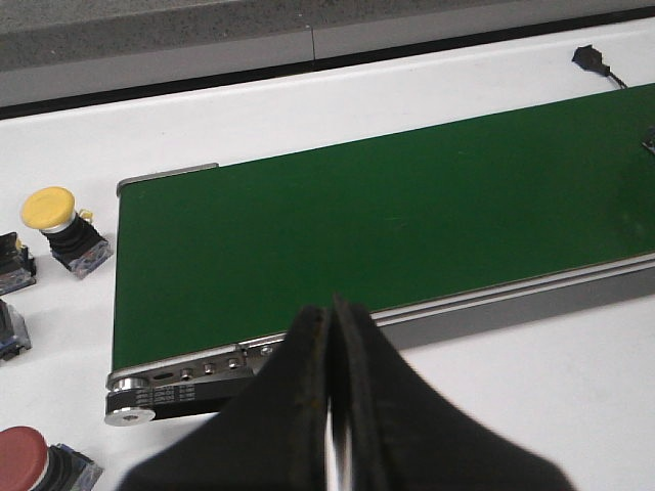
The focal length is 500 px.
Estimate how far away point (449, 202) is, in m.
0.361
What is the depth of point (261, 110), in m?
0.529
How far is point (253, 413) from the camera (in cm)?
7.0
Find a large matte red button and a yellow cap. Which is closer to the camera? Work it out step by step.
Large matte red button: at (24, 447), depth ~ 27.1 cm
Yellow cap: at (48, 209), depth ~ 36.9 cm
Compare the depths: 27.1 < 36.9
Closer to the camera: large matte red button
